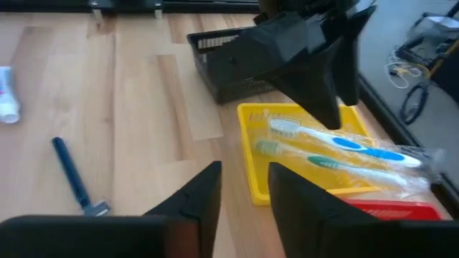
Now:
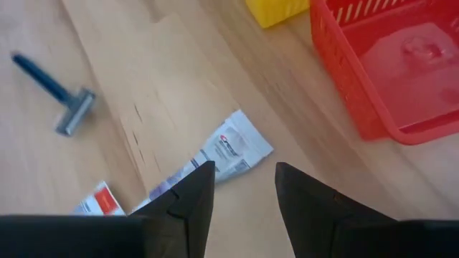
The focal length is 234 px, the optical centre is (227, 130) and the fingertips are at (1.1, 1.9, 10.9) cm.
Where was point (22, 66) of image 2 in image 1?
[58, 151]
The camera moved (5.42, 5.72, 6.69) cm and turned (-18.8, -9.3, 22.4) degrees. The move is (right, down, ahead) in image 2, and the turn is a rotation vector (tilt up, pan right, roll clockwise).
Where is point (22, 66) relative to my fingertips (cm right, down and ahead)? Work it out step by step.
Same point in image 1: (58, 151)
Lens distortion: small
Corrected for the turn = (58, 151) rotated by (18.8, 9.3, -22.4) degrees = (116, 127)
Disparity in x = 116 − 22 = 94 px
Pixels from centre = 116 − 227 = -111 px
Depth = (focal length × move right − pixels from centre × move ahead) / disparity = (234 × 5.42 − (-111) × 6.69) / 94 = (1268.28 − (-742.59)) / 94 = 2010.87 / 94 = 21.4 cm
Right of the camera ≈ -19.0 cm
Down from the camera ≈ -6.0 cm
From the fingertips = (right, down, depth) − fingertips = (-19.0, -6.0, 21.4) − (1.1, 1.9, 10.9) = (-20.1, -7.9, 10.5) cm
Between the fingers? no
